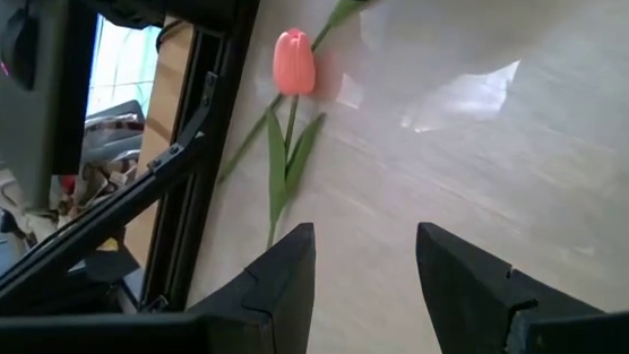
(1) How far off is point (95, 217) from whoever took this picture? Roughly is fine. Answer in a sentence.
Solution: The depth is 33 cm.
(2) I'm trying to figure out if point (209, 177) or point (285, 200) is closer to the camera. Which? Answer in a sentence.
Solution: The nearer one is point (285, 200).
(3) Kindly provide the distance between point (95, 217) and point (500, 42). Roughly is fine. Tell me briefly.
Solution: Just about 34 cm.
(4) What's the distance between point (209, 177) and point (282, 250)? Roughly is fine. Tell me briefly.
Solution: 31 cm or so.
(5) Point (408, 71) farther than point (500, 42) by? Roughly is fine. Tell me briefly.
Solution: 4 cm behind.
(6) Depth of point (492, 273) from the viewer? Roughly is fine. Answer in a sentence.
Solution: Point (492, 273) sits about 7 cm away.
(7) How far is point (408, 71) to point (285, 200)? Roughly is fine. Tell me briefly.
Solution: Roughly 14 cm in a straight line.
